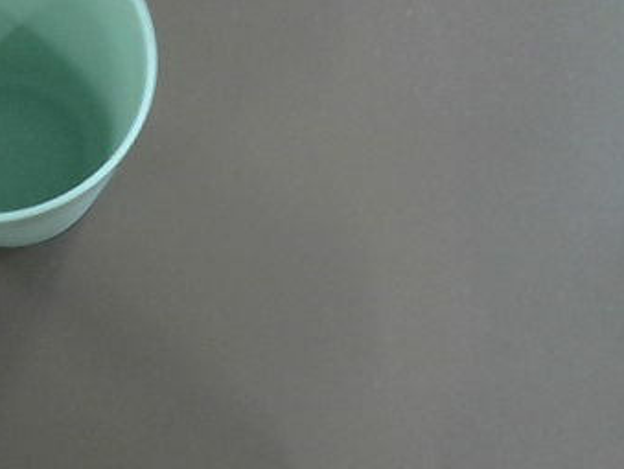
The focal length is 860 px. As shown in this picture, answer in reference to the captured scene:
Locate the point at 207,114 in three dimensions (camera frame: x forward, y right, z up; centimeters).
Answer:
(27.6, -3.4, 3.9)

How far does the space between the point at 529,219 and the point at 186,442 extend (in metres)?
0.138

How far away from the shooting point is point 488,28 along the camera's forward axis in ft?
1.014

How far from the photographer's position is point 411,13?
30.2 cm

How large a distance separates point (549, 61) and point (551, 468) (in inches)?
5.59

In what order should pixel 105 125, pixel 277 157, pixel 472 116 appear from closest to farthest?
pixel 105 125 < pixel 277 157 < pixel 472 116

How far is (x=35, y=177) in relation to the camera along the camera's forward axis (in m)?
0.259

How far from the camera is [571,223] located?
0.991ft

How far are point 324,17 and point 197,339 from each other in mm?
117

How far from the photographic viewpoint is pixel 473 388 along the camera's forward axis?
28.1 cm

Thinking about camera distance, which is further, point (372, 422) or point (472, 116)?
point (472, 116)

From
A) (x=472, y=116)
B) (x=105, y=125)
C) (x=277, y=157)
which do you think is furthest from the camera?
(x=472, y=116)

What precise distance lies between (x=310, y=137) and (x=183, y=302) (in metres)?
0.069

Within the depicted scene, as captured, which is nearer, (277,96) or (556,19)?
(277,96)

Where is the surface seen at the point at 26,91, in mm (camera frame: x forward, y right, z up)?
(261, -88, 44)

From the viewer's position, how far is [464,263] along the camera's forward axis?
289mm

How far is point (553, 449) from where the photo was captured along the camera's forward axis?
284 mm

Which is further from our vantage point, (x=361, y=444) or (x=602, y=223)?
(x=602, y=223)

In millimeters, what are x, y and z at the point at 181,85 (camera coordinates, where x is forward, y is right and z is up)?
(276, -42, 48)

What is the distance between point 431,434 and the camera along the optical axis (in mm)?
274

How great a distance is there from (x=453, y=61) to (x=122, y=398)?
0.525 ft

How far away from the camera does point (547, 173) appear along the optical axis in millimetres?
303

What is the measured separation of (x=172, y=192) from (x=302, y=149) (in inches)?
1.80
